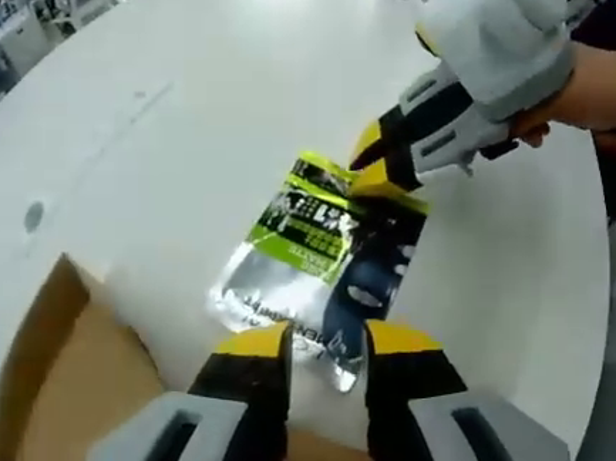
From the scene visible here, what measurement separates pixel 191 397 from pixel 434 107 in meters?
0.21

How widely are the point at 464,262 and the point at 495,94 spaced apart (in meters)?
0.14

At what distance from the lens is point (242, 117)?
0.29m

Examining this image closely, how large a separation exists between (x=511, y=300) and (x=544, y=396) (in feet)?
0.30

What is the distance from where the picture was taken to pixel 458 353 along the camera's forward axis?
7.22 inches

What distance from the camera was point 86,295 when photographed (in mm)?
187

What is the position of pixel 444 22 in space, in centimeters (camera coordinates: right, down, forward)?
(6.0, -9.1, 10.0)

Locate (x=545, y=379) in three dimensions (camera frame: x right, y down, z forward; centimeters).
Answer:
(18.3, 12.9, 16.2)

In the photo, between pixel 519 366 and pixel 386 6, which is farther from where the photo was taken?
pixel 386 6

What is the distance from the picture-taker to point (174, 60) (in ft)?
1.19

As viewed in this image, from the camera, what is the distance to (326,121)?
287mm

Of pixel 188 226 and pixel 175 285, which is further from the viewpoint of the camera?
pixel 188 226

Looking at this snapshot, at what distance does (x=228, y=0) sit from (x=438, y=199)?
57.4 cm

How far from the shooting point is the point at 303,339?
19.6cm

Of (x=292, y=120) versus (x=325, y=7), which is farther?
(x=325, y=7)

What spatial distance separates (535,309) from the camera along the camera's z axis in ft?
0.62

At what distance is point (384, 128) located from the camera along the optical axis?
0.689 feet
